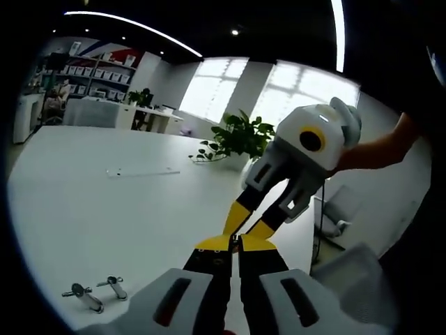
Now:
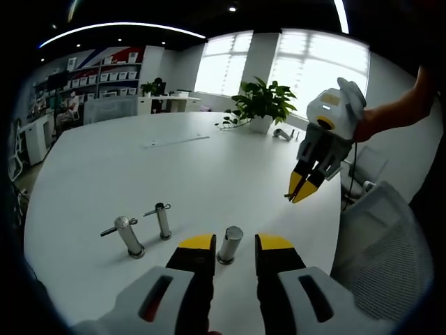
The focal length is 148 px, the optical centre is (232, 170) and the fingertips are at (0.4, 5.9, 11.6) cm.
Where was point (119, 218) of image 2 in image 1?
[75, 283]
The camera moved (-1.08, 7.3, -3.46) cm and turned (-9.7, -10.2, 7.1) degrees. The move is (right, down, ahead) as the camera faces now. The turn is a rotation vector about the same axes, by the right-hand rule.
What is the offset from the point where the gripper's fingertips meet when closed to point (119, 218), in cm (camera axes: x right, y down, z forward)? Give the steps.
Match in image 1: (75, 283)
Lens distortion: too large to triangulate
Estimated depth ≈ 12.3 cm
Right of the camera ≈ -12.8 cm
Down from the camera ≈ 5.4 cm
From the fingertips = (right, down, depth) - fingertips = (-12.8, 5.4, 12.3) - (0.4, 5.9, 11.6) = (-13.2, -0.5, 0.7) cm
Between the fingers? no
